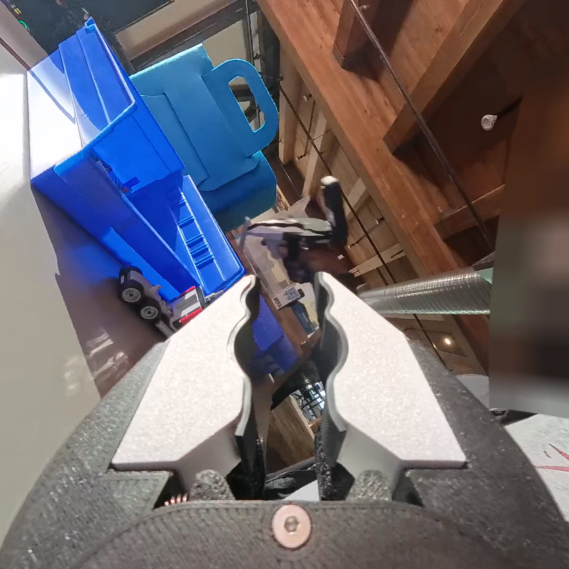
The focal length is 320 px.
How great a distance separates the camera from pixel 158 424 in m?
0.07

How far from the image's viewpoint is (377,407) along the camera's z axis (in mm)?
72

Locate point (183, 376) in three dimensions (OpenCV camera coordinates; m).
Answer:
(-0.026, 0.025, 0.082)

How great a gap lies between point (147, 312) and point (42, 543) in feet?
0.87

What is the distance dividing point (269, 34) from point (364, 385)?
21.057 ft

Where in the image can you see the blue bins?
(141, 199)

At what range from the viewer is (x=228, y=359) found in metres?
0.09

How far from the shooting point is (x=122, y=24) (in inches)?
156.04

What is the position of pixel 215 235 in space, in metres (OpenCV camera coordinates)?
(-0.097, -0.065, 0.462)

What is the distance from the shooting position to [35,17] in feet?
8.81

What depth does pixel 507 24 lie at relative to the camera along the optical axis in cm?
246.3

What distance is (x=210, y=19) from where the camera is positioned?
4.72m

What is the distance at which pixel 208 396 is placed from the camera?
0.07 meters

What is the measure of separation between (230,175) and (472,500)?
694mm

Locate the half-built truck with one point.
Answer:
(161, 301)

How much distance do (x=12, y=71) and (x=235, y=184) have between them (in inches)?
14.58
